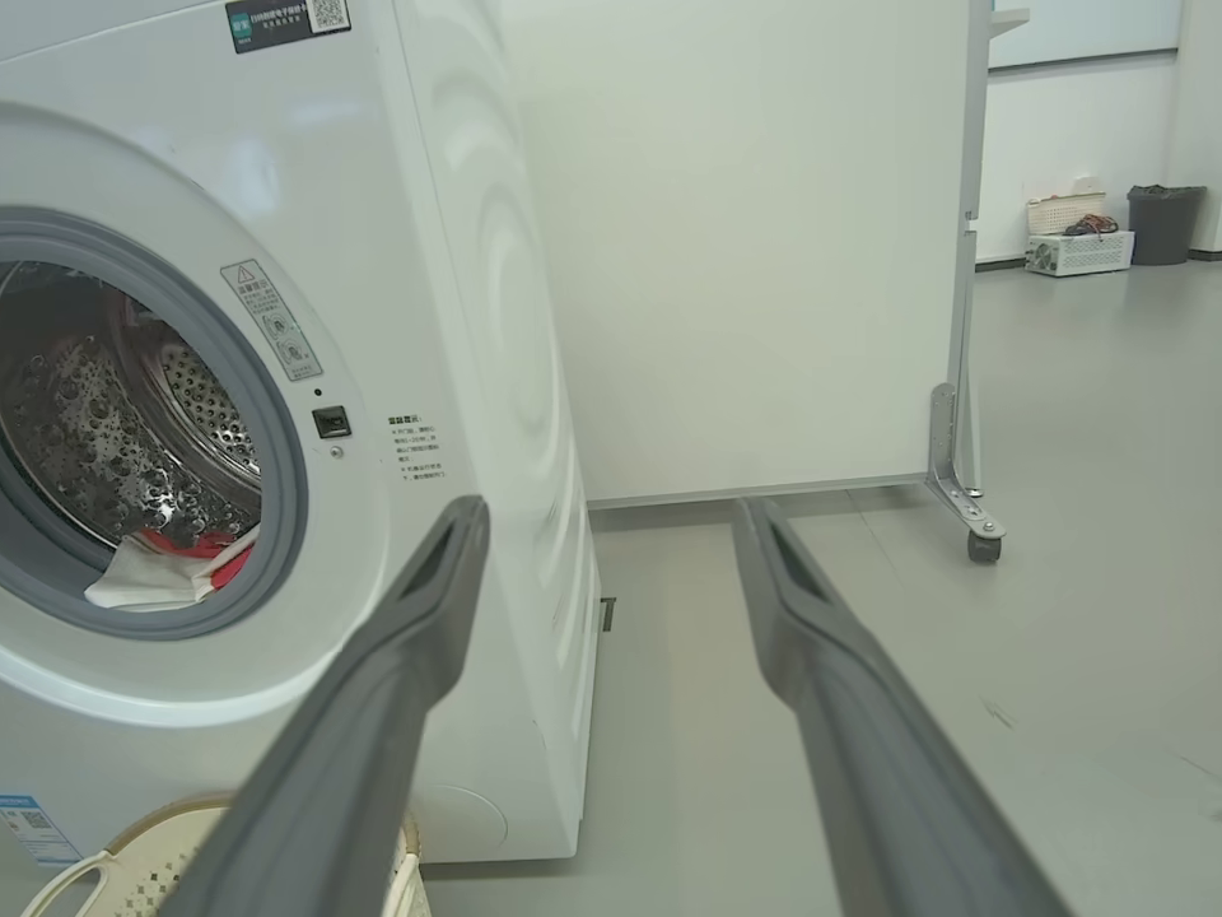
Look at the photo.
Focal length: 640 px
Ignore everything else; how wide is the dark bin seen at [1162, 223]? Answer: 23.1 cm
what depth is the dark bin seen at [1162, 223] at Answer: 225.2 cm
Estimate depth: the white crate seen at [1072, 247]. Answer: 237.9 cm
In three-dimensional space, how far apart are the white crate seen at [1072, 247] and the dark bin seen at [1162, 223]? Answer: 29.6 cm
